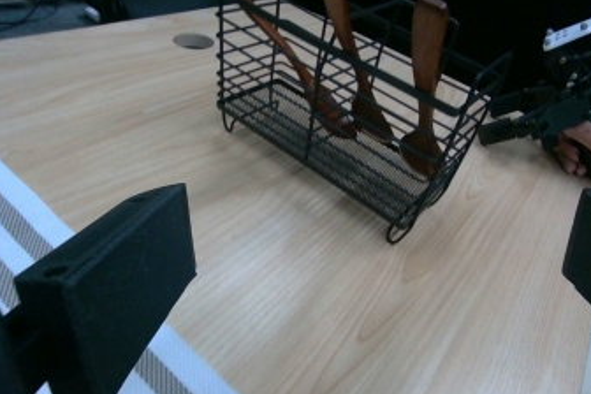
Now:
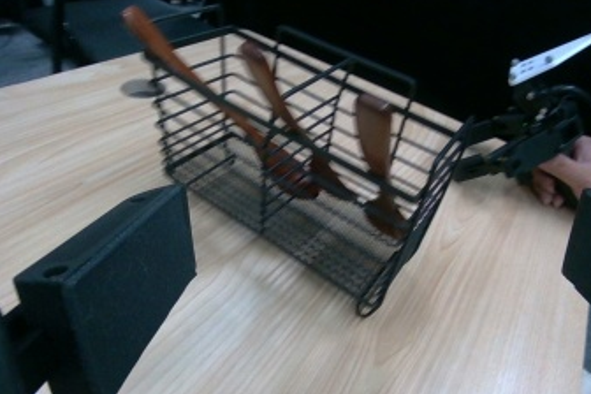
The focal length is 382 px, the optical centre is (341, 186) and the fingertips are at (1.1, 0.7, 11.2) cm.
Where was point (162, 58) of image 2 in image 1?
out of view
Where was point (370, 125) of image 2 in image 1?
[426, 26]
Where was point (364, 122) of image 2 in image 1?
[422, 22]
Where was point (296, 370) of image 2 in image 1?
[330, 278]
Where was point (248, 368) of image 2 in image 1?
[288, 271]
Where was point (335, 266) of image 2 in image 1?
[372, 195]
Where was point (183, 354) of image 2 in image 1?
[232, 253]
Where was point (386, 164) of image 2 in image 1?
[432, 80]
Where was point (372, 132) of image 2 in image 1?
[426, 36]
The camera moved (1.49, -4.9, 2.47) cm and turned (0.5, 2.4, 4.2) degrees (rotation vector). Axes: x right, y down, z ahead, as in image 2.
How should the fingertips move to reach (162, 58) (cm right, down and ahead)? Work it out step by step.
Same point in image 1: out of view, so can't triangulate
Estimated depth ~ 23.7 cm
Right of the camera = (x - centre x) * depth / focal length = (162 - 341) * 23.7 / 382 = -11.1 cm
Down from the camera = (y - centre y) * depth / focal length = (58 - 186) * 23.7 / 382 = -7.9 cm
Offset = (right, down, depth) - fingertips = (-11.1, -7.9, 23.7) - (1.1, 0.7, 11.2) = (-12.2, -8.6, 12.5) cm
Would the fingertips close on that exact spot? no
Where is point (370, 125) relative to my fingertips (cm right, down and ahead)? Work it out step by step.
Same point in image 1: (426, 26)
Lens distortion: small
Corrected for the turn = (426, 26) rotated by (-0.5, -2.4, -4.2) degrees = (397, 26)
Disparity in y = 26 - 125 = -99 px
Pixels from centre = 26 - 186 = -160 px
Depth = (focal length * move down - pixels from centre * move ahead) / disparity = (382 * (-4.9) - (-160) * 2.47) / (-99) = (-1871.8 - (-395.2)) / (-99) = -1476.6 / (-99) = 14.9 cm
Right of the camera = (x - centre x) * depth / focal length = (370 - 341) * 14.9 / 382 = 1.1 cm
Down from the camera = (y - centre y) * depth / focal length = (125 - 186) * 14.9 / 382 = -2.4 cm
Offset = (right, down, depth) - fingertips = (1.1, -2.4, 14.9) - (1.1, 0.7, 11.2) = (0.0, -3.1, 3.7) cm
Would the fingertips close on that exact spot? no
